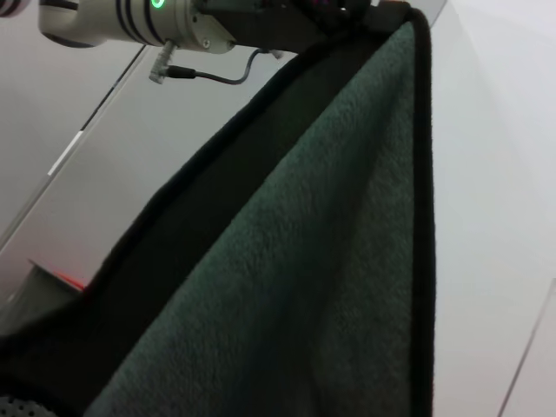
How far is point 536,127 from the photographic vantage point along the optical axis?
715 mm

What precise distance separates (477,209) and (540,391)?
233mm

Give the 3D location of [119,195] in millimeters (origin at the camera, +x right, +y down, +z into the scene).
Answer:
(-201, -17, 644)

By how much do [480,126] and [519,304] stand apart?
0.275 meters

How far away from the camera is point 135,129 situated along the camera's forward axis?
0.655m

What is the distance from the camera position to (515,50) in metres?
0.805

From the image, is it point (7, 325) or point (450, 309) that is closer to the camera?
point (7, 325)

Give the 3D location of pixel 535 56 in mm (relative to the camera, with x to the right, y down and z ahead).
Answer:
(370, -226, 781)

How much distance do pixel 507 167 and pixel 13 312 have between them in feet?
1.967

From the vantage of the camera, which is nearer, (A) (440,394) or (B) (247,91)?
(A) (440,394)

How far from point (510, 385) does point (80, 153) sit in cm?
54.3

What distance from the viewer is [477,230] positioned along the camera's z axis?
673 mm

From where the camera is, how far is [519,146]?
0.710 meters

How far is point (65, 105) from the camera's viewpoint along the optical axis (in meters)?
0.606

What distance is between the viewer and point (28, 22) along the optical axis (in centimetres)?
59.1

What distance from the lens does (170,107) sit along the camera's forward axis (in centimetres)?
68.3

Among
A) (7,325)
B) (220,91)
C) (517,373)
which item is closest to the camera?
(7,325)

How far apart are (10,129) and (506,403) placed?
60.3 centimetres

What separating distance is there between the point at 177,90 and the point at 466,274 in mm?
434

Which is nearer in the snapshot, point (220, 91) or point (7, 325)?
point (7, 325)

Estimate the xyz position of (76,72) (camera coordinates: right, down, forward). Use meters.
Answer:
(-0.240, -0.159, 0.615)

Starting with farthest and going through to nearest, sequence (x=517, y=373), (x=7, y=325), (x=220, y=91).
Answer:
1. (x=220, y=91)
2. (x=517, y=373)
3. (x=7, y=325)

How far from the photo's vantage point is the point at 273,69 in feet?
2.539
